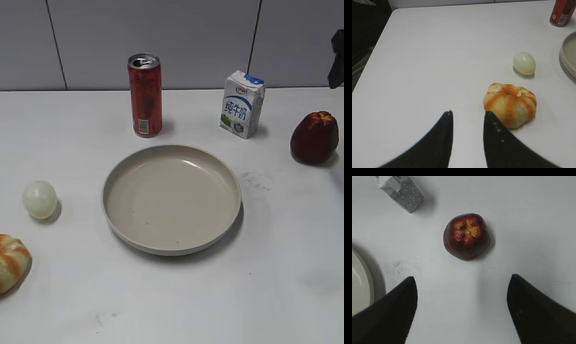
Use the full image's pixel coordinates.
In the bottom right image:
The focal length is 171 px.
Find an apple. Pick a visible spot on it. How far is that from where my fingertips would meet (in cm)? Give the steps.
Where the fingertips would meet: pixel (462, 289), depth ≈ 12.1 cm
Apple: pixel (466, 236), depth ≈ 19.8 cm
Ahead = object depth − fingertip depth = 19.8 − 12.1 = 7.7 cm
Right of the fingertips ≈ 0.3 cm
Down from the fingertips ≈ -4.5 cm
Distance = √(ahead² + right² + down²) = √(7.7² + 0.3² + (-4.5)²) = 8.9 cm
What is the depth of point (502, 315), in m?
0.270
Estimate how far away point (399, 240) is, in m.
0.285
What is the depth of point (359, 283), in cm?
27.9
